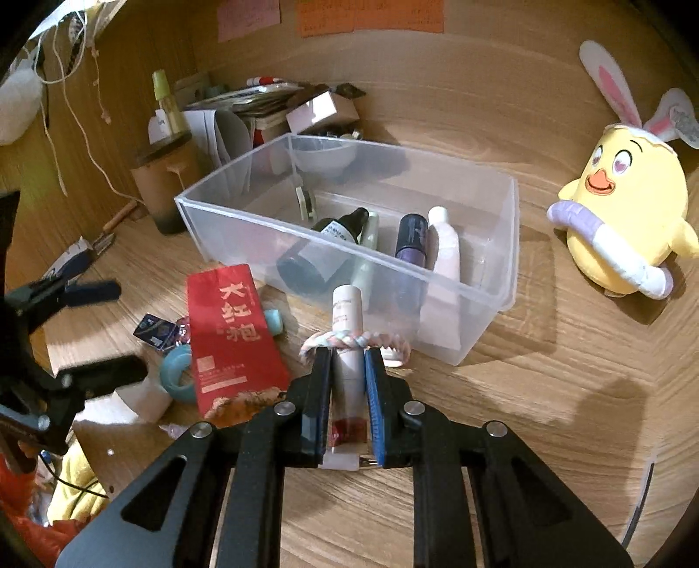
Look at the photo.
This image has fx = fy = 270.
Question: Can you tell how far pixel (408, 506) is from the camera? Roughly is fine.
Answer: 4 inches

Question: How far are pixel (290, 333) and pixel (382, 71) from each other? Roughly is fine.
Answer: 13 inches

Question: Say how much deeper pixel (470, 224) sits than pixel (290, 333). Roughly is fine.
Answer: 2 inches

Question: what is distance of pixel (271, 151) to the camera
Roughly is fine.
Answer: 10 inches

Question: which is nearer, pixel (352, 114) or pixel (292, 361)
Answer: pixel (292, 361)

